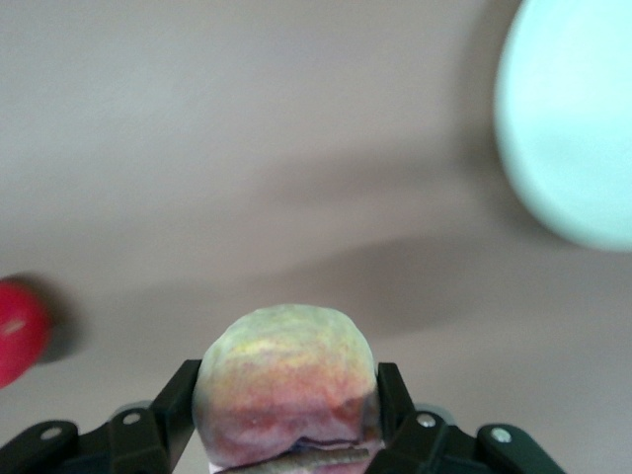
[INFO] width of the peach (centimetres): 4.5
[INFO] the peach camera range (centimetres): 11.8
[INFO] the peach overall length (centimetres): 6.3
